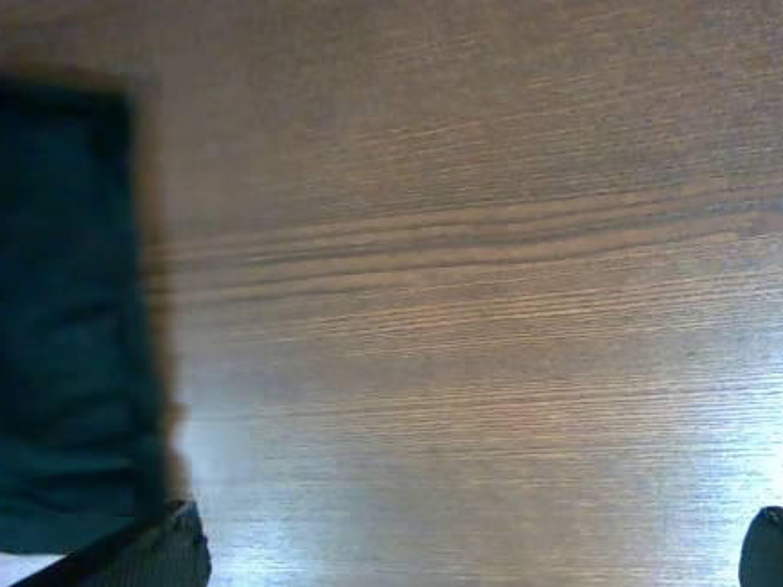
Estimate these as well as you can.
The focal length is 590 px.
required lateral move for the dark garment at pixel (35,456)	left
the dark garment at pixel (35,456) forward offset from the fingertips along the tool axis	22.9 cm
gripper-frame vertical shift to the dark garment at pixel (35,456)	down 16.3 cm
